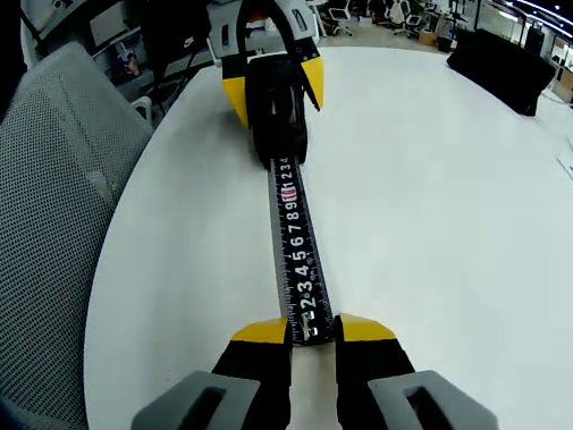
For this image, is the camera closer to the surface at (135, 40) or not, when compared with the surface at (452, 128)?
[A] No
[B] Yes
A
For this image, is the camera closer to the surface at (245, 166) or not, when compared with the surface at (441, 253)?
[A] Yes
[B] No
B
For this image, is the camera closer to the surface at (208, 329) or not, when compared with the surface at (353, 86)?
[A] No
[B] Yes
B
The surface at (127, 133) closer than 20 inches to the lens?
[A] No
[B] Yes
B
